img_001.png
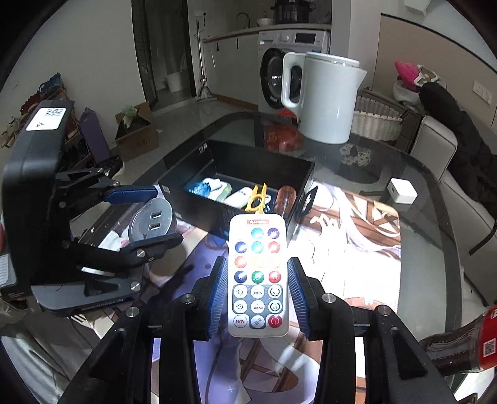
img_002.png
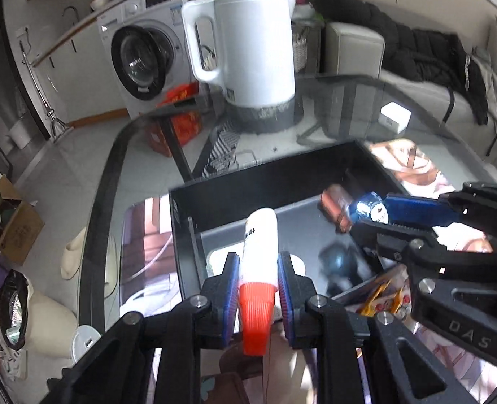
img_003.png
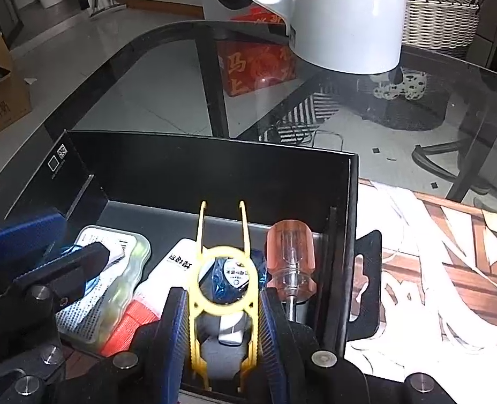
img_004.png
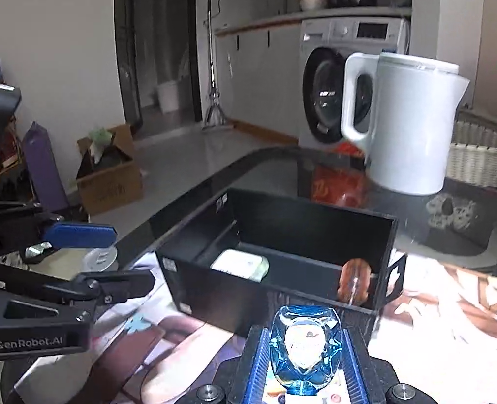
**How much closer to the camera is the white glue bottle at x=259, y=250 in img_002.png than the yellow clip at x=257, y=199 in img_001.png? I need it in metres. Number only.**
0.155

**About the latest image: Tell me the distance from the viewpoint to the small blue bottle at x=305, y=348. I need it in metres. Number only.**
0.106

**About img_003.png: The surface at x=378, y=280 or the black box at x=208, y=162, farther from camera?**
black box at x=208, y=162

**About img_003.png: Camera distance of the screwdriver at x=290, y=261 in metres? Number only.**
0.173

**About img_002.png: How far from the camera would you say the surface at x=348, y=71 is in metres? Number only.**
0.672

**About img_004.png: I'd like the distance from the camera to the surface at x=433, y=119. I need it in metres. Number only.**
0.383

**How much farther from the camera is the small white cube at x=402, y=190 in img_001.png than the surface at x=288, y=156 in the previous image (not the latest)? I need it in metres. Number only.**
0.126

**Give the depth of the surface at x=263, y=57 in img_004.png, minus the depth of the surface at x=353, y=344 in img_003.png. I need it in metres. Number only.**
1.748

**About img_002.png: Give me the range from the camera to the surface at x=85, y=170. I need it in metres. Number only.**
1.098

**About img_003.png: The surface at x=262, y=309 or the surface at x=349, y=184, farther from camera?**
surface at x=349, y=184

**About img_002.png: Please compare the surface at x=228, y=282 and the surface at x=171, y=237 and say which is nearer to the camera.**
surface at x=228, y=282

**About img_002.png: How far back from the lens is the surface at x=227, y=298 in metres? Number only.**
0.083

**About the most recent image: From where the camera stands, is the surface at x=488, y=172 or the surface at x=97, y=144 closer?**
surface at x=488, y=172

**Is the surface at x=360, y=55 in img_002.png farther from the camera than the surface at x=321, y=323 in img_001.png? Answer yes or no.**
Yes.

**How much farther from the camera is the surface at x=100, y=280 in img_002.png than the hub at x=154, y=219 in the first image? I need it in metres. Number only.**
0.050

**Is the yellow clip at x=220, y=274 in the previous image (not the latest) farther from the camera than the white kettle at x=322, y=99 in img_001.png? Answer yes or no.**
No.

